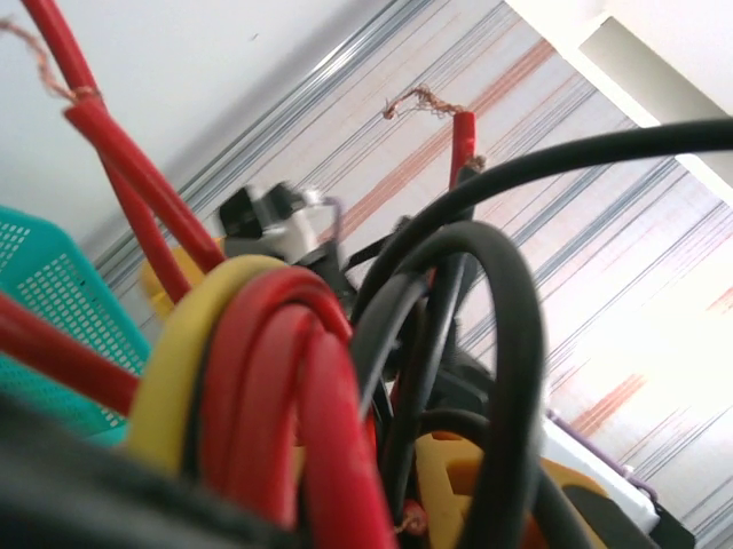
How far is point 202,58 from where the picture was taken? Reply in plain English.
Roughly 707 millimeters.
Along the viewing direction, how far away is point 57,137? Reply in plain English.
I'd say 633 millimeters.
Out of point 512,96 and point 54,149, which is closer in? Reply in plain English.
Point 54,149, I think.
